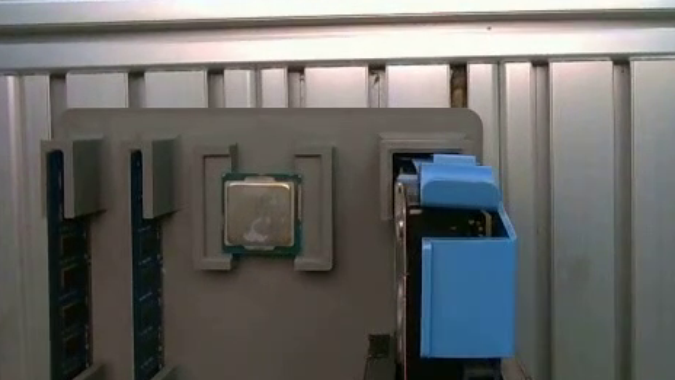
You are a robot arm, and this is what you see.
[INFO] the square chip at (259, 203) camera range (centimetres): 26.4
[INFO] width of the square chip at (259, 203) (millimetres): 34
